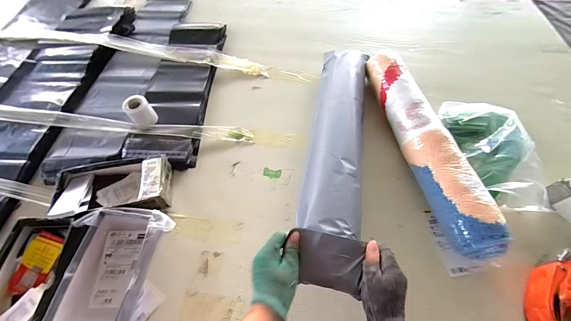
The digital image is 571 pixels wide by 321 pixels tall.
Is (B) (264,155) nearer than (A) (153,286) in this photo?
No

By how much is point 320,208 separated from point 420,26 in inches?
27.82

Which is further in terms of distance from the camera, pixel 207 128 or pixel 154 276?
pixel 207 128

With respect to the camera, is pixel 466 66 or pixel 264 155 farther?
pixel 466 66

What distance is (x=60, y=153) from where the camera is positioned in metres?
0.605

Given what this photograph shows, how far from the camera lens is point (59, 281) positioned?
443mm

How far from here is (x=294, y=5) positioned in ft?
2.956

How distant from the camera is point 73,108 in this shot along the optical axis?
690mm

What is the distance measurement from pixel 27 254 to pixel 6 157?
248mm

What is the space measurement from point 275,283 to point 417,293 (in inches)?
11.12

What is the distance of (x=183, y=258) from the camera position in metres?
0.516

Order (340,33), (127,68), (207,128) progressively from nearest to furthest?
(207,128), (127,68), (340,33)

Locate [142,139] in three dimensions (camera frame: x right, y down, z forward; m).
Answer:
(-0.329, -0.049, 0.627)

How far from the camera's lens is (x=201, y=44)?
79.1 centimetres

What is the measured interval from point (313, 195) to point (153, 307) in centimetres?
34.0

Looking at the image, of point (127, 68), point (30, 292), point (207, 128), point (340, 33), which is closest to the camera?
point (30, 292)

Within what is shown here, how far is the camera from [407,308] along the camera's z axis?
0.482 m

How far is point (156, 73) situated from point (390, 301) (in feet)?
2.471

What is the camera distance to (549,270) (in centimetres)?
45.6

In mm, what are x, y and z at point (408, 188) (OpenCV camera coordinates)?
(264, 60, 586)

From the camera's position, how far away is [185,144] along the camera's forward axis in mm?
630

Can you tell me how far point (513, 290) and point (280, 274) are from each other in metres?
0.425

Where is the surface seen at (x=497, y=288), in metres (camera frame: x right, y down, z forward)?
(0.370, 0.225, 0.476)
